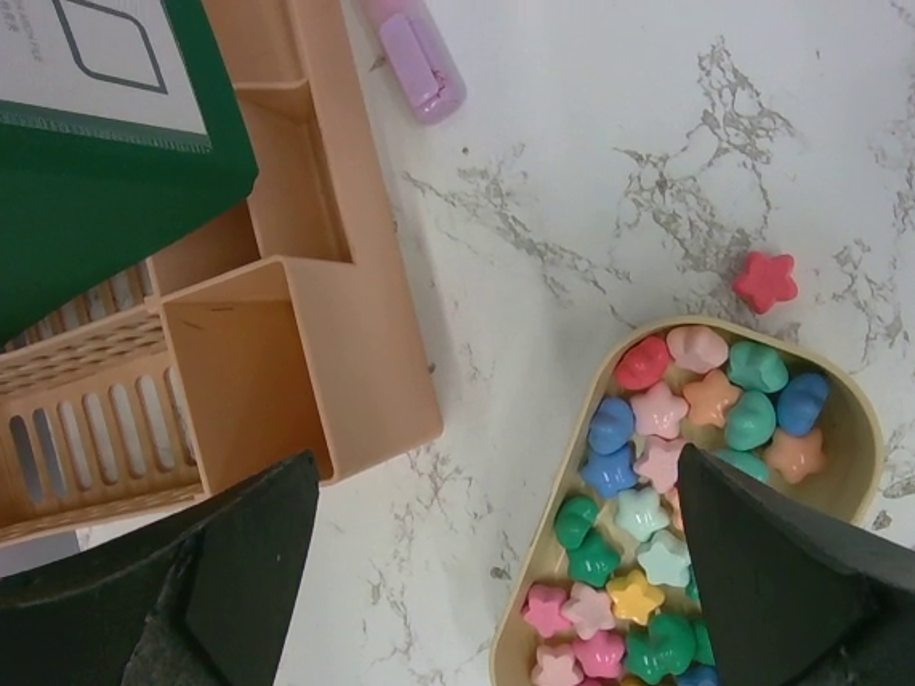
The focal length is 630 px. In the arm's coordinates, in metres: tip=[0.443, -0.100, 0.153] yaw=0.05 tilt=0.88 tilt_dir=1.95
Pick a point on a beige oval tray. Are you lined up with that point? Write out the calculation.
Beige oval tray: at (840, 492)
Spot straight below the gripper: (591, 419)
Error right in the image ≈ 0.089 m
Error up in the image ≈ -0.024 m
Image right, in the arm's axes = (cos(yaw), sin(yaw)) = (cos(0.05), sin(0.05)) = (0.999, 0.050)
Image up, in the arm's axes = (-sin(yaw), cos(yaw)) = (-0.050, 0.999)
Move = error right × image right + error up × image up = 0.089 × (0.999, 0.050) + (-0.024) × (-0.050, 0.999) = (0.090, -0.020) m
Goal = tip + move = (0.443, -0.100) + (0.090, -0.020) = (0.533, -0.120) m
Length of the move = √(0.090² + (-0.020)²) = 0.092 m
Lined up (within 0.02 m)? 0.092 ≥ 0.02, so no
